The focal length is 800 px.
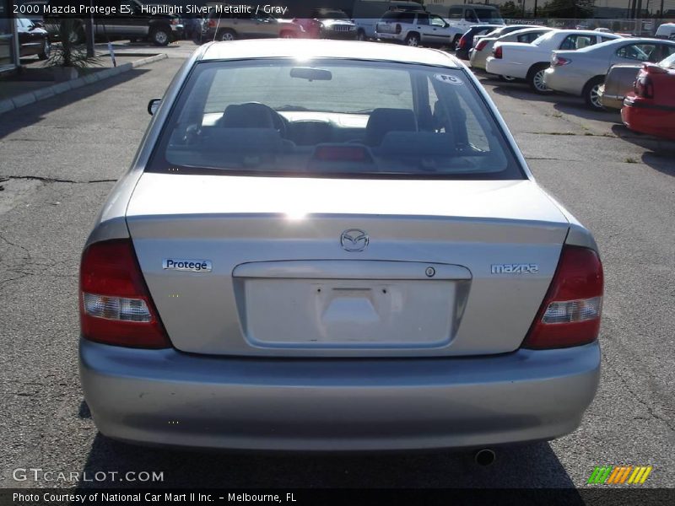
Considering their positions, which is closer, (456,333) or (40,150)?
(456,333)

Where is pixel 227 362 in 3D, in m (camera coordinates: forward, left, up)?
(2.59, 0.36, -0.35)

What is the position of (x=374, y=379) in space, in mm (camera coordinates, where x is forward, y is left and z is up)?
(2557, -117, -403)

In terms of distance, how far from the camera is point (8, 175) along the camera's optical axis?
8.27 m

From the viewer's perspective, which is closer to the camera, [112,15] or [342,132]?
[342,132]

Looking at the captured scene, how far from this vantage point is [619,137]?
12734mm

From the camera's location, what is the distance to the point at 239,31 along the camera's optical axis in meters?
35.3

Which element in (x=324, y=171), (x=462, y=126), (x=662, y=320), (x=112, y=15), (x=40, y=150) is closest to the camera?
(x=324, y=171)

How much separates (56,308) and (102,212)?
219cm

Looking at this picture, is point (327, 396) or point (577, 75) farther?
point (577, 75)

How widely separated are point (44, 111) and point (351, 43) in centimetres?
988

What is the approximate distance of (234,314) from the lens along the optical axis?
2564mm

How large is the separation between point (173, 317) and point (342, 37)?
3651 centimetres

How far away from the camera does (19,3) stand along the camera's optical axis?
32.1 meters

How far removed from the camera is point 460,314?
262cm

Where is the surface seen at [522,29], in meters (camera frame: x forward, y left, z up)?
(21.06, -4.88, 5.88)

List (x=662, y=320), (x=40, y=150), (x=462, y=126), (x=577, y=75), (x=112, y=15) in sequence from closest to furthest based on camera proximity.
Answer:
(x=462, y=126), (x=662, y=320), (x=40, y=150), (x=577, y=75), (x=112, y=15)

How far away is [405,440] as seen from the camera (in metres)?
2.61

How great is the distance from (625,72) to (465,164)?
11.2m

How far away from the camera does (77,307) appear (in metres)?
4.83

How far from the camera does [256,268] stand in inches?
99.4

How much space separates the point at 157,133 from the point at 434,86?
55.7 inches

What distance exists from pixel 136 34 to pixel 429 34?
42.0ft
